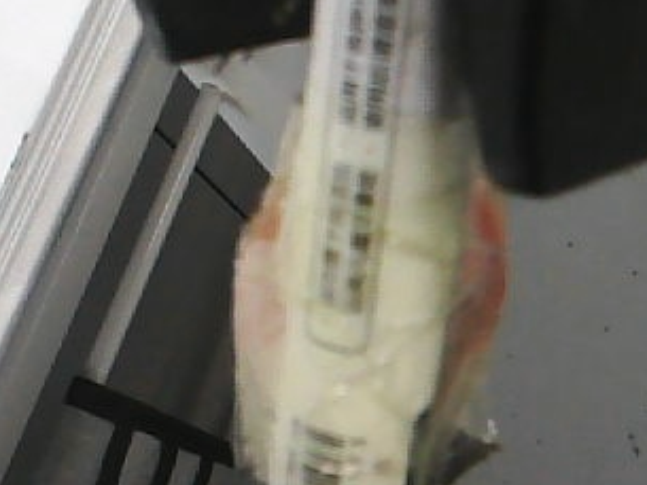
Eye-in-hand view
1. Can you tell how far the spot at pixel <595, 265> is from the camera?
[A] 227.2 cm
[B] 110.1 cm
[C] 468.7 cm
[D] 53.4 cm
[B] 110.1 cm
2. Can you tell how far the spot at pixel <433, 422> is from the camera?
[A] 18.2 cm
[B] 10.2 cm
[B] 10.2 cm
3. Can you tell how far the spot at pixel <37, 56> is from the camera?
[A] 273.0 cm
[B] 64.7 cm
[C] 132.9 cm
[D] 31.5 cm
[D] 31.5 cm
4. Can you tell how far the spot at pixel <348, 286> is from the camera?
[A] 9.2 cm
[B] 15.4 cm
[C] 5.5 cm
[A] 9.2 cm
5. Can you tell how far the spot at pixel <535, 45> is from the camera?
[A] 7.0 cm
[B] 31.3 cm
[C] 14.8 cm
[A] 7.0 cm
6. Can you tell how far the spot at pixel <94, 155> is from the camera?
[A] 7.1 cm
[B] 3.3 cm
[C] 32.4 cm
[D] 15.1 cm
[C] 32.4 cm
